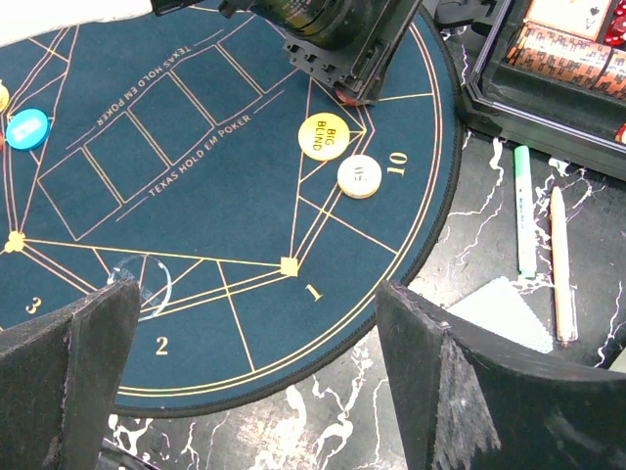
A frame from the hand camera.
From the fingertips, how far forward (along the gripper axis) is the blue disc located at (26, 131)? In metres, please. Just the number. 0.313
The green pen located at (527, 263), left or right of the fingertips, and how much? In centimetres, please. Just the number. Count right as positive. +23.1
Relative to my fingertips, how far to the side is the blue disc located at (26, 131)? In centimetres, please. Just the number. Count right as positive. -26.6
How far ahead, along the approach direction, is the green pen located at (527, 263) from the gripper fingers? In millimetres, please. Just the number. 136
